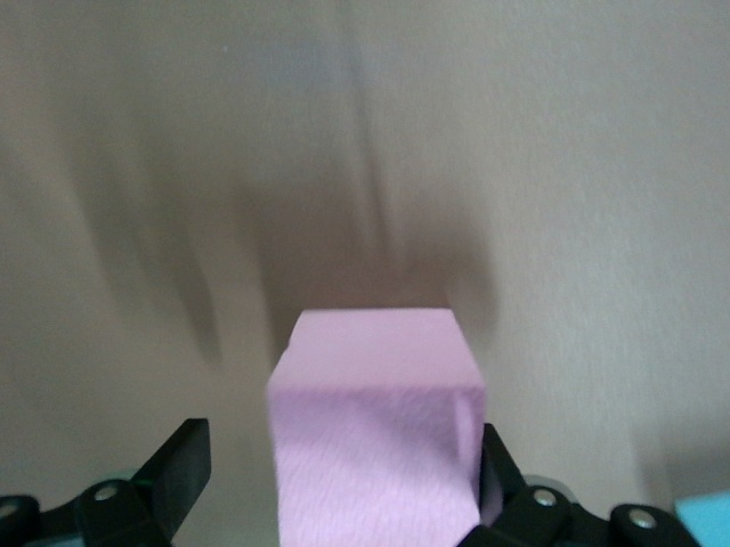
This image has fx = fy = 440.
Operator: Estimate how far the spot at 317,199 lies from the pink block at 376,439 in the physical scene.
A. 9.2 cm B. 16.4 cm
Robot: A
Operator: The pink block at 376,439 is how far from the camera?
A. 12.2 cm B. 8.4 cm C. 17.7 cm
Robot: A
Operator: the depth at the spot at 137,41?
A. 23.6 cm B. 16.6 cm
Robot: B
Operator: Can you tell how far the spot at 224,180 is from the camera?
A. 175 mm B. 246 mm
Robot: A
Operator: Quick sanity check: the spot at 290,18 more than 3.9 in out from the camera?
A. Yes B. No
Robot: A
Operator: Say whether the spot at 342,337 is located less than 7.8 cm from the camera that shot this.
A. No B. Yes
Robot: A
